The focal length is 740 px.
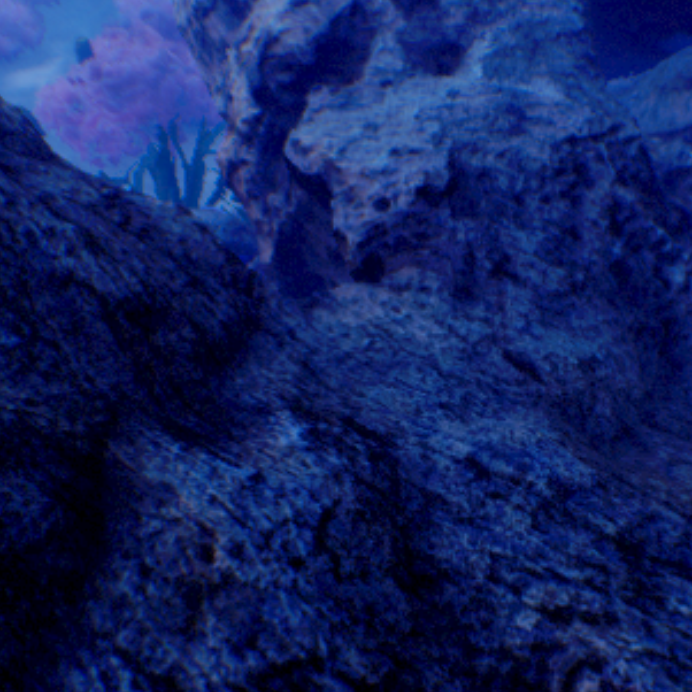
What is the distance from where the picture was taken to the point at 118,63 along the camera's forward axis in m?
9.21

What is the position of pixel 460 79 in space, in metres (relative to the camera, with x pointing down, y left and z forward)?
(-1.33, -0.61, 3.82)

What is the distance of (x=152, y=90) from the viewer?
8.95 meters

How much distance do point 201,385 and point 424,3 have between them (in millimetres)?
2840

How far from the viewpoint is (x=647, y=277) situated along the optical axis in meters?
3.41

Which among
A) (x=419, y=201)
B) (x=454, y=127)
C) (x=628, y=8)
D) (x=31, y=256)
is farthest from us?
(x=628, y=8)

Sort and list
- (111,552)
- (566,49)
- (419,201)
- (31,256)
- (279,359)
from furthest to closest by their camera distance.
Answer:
1. (566,49)
2. (419,201)
3. (279,359)
4. (31,256)
5. (111,552)

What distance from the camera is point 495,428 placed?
248cm

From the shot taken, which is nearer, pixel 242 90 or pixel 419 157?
pixel 419 157

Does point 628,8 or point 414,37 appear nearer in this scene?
point 414,37

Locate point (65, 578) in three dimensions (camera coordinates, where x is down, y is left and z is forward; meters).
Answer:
(0.59, 0.68, 1.95)

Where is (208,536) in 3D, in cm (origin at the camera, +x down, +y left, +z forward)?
(50, 34, 196)

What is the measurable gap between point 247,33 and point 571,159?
6.59ft

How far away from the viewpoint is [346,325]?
2.87m

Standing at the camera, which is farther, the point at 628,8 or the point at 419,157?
the point at 628,8

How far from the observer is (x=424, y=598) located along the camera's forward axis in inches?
80.3

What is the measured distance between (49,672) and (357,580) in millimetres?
747

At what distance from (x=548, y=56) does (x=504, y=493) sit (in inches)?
110

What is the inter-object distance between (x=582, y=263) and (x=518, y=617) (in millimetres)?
1807

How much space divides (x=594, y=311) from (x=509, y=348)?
57 centimetres

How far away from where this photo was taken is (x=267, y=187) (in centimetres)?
429

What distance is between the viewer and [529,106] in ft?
12.1

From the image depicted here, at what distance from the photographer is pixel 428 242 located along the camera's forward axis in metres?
3.25
